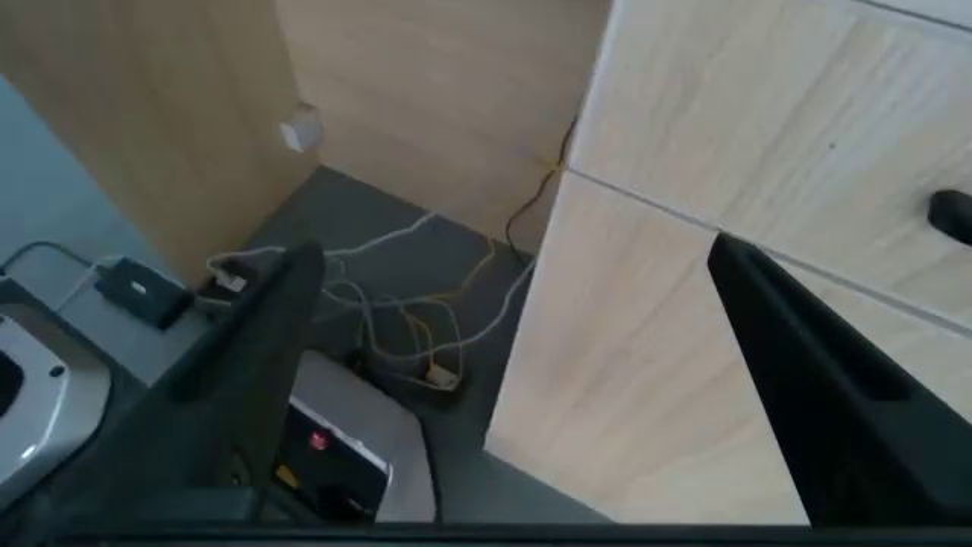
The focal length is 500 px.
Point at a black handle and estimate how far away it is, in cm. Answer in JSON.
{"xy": [943, 221], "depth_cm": 23.2}
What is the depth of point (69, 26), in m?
0.682
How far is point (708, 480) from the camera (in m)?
0.587
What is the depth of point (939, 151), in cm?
22.5
